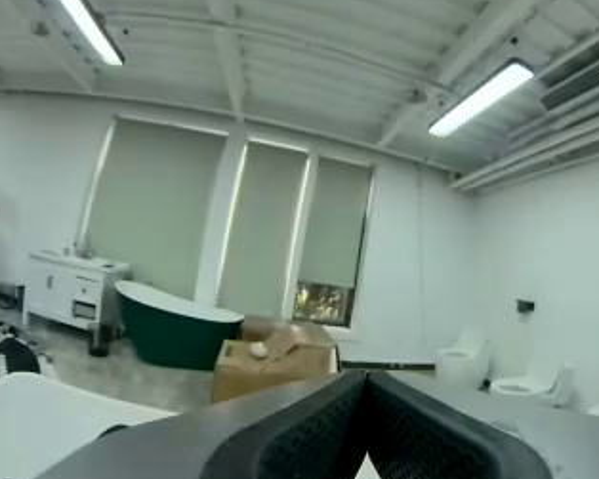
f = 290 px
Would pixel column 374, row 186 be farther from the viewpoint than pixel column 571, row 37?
yes
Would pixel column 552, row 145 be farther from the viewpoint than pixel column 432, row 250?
no
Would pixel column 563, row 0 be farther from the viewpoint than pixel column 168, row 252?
no
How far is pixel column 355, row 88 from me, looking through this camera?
244 centimeters
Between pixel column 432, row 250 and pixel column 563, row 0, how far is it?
285 centimeters
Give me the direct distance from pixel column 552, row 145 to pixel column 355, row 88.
185 centimeters
